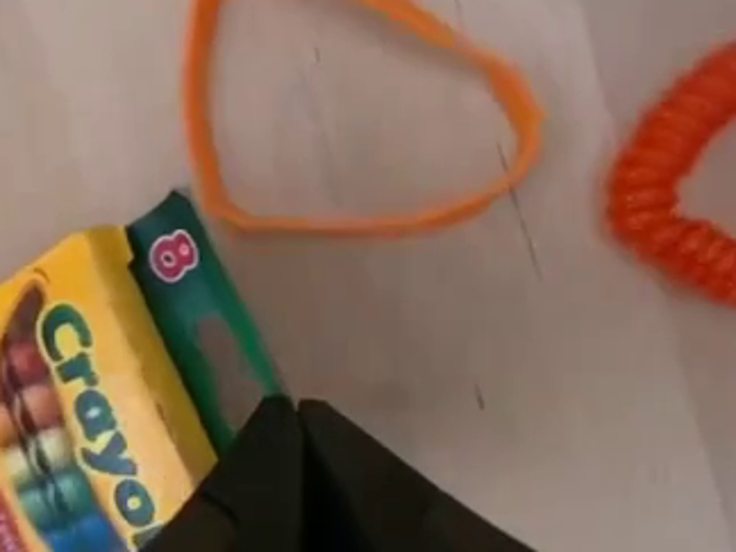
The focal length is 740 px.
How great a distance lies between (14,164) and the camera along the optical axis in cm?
14.1

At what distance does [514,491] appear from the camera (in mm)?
141

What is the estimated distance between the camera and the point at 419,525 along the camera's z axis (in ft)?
0.227

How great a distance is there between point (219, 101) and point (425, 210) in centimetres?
4.3

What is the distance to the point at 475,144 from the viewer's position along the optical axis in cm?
13.4

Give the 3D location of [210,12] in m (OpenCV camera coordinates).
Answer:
(-0.029, -0.048, 0.134)

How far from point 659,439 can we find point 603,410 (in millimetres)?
11

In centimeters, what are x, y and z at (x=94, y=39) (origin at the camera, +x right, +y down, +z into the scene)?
(-5.3, -4.6, 13.7)

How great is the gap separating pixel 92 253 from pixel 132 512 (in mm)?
45

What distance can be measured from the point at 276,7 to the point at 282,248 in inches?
1.70

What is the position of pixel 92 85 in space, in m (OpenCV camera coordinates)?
(-0.053, -0.037, 0.138)

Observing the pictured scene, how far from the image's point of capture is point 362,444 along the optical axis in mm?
89

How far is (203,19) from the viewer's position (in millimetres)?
134

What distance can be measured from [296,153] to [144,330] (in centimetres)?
4.3

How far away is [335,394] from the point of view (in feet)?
0.464

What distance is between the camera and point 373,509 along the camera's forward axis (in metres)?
0.072

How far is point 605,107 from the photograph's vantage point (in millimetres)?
132

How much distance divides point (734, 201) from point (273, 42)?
81mm
